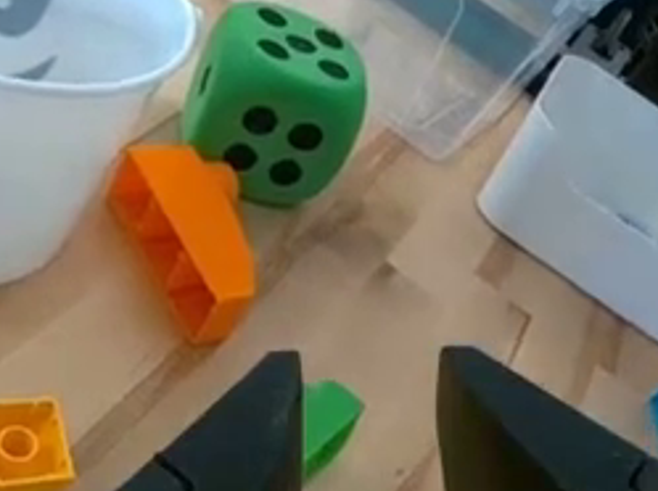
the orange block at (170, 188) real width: 0.046 metres
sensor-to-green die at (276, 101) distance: 0.420 metres
